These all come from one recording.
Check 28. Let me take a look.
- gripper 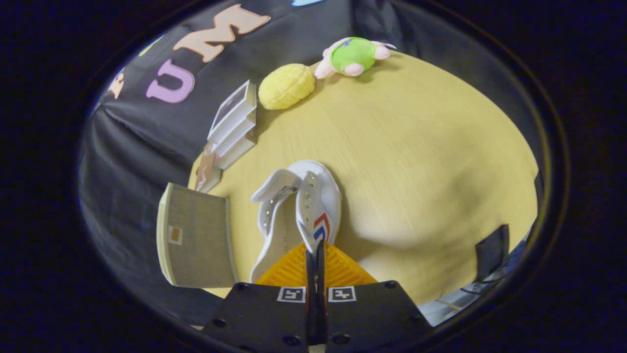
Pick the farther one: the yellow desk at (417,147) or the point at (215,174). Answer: the point at (215,174)
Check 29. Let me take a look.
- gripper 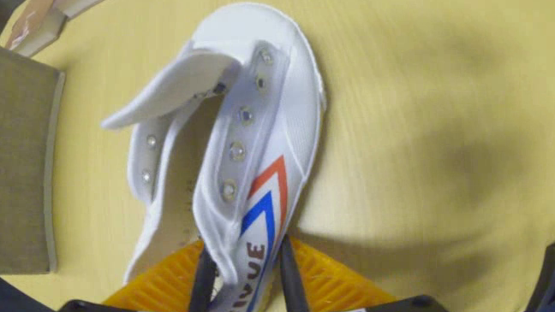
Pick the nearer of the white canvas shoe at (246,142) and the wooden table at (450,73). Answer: the white canvas shoe
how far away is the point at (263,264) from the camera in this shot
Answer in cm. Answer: 13.8 cm
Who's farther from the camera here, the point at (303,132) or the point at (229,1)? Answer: the point at (229,1)
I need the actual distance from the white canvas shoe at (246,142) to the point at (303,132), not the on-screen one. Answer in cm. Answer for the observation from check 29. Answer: 3.4 cm
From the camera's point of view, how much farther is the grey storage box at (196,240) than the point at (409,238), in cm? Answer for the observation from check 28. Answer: 8.5 cm
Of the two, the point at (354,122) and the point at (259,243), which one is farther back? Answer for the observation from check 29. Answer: the point at (354,122)
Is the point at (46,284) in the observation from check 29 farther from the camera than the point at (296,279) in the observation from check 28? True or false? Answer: true
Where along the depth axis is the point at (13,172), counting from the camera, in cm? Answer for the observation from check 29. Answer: 19.4 cm
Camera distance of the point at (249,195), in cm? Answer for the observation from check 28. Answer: 35.2 cm
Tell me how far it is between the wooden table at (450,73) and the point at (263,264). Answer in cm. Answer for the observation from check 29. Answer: 18.3 cm
